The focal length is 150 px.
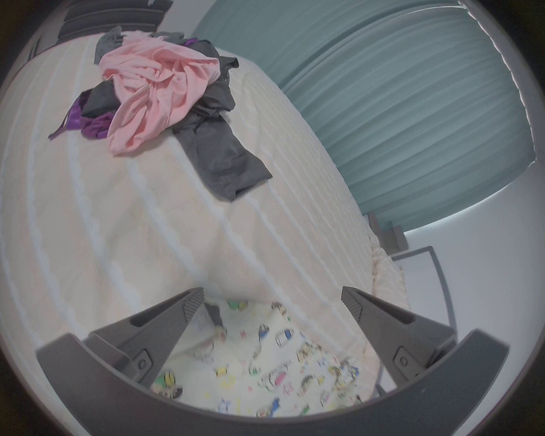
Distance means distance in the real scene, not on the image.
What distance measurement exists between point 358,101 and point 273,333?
1.42 meters

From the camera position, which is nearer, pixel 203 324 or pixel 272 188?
pixel 203 324

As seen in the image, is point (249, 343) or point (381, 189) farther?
point (381, 189)

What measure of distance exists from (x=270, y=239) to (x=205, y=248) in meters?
0.12

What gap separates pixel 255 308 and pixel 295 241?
0.17 metres

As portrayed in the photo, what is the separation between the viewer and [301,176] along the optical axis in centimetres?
46.2

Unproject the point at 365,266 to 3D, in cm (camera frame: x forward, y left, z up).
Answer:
(63.2, -46.8, -23.9)

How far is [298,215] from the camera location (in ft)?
1.18

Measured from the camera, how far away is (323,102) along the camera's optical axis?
0.95 meters

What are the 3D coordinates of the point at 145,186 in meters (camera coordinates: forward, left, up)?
(0.150, 0.162, 0.040)

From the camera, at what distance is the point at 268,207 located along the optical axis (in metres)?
0.30

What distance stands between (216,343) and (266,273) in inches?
5.09

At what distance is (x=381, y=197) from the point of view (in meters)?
1.16

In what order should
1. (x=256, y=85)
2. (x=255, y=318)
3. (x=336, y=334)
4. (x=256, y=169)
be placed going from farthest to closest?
(x=256, y=85) > (x=336, y=334) > (x=256, y=169) > (x=255, y=318)

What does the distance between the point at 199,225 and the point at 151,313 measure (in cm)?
15.0

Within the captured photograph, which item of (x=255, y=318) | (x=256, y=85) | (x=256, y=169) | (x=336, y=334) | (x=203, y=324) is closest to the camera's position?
(x=203, y=324)

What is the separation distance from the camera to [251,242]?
235mm

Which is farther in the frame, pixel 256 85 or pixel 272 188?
pixel 256 85

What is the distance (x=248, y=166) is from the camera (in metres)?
0.25

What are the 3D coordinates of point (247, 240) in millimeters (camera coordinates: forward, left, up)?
(231, 38, -37)

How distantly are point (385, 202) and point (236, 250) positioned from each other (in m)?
1.49

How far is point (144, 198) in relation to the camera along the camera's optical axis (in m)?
0.15

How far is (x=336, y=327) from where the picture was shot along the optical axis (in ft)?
1.02
